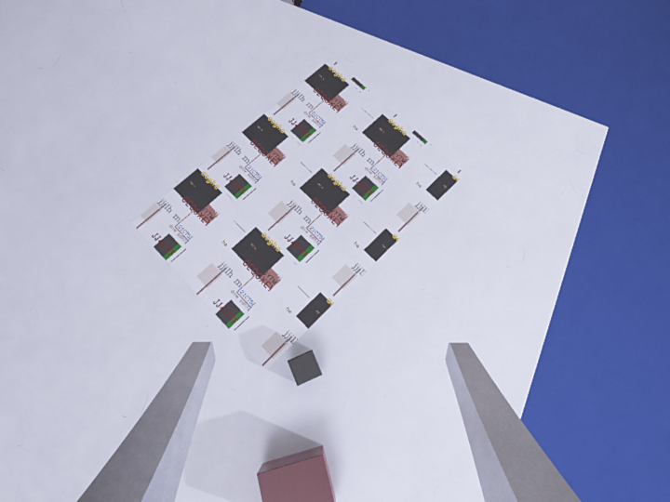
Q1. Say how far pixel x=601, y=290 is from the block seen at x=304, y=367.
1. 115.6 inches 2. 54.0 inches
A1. 2

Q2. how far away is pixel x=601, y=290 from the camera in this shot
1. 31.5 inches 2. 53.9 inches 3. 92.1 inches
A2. 2

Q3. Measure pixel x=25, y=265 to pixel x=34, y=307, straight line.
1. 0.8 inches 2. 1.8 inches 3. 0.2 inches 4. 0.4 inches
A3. 2

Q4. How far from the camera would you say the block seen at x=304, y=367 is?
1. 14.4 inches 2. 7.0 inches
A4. 1

